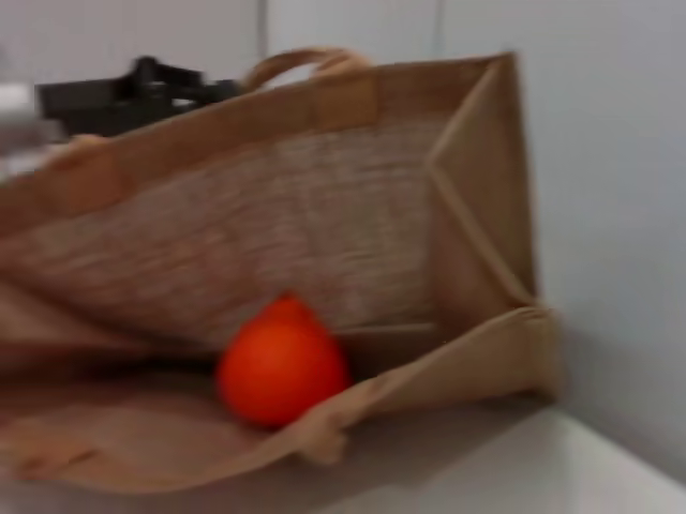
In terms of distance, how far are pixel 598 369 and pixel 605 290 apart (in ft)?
0.198

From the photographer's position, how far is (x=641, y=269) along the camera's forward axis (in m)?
0.423

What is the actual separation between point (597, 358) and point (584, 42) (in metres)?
0.219

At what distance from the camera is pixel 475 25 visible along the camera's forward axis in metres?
0.520

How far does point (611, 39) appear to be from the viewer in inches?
16.23

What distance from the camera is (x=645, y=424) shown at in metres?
0.443

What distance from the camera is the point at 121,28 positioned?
2.799ft

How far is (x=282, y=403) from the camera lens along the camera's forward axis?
365 millimetres

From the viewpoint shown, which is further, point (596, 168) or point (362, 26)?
point (362, 26)

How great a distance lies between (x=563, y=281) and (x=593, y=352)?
0.183 feet

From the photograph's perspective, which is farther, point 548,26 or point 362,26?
point 362,26

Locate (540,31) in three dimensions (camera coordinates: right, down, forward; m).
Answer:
(0.135, -0.161, 0.463)

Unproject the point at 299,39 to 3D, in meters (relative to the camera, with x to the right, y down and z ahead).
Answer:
(-0.062, -0.269, 0.797)

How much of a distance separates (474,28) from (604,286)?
0.747 ft

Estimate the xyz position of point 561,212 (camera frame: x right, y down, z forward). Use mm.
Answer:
(154, -34, 475)

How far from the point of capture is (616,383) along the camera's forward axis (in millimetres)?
457

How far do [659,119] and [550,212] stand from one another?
0.360 feet

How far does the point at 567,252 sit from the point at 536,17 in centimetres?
16.9

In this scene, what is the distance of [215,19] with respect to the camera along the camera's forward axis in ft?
2.912

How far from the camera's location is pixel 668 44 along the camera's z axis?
1.247 feet
